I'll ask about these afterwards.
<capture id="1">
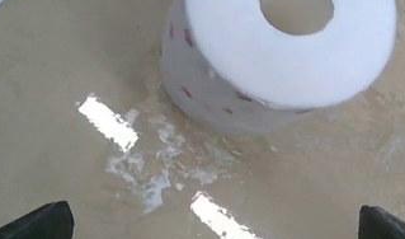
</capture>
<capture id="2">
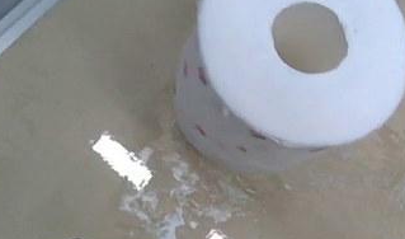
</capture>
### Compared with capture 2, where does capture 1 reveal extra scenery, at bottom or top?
bottom

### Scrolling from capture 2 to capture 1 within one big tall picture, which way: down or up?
down

